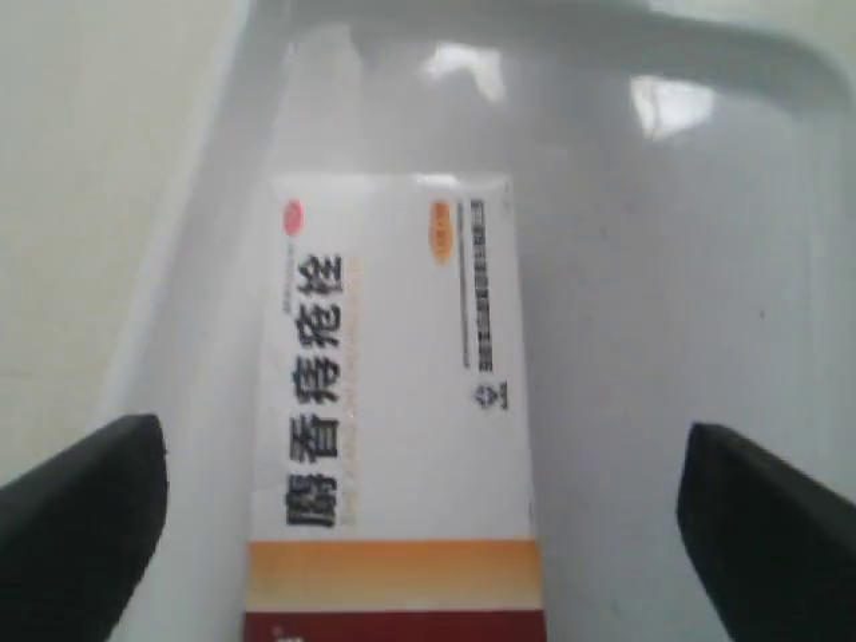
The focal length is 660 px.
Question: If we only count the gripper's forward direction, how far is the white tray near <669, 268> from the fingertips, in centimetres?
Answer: 7.5

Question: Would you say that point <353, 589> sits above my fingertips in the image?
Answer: no

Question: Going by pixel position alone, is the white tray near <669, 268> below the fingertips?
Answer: no

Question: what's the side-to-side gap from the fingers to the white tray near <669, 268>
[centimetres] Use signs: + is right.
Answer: 6.7

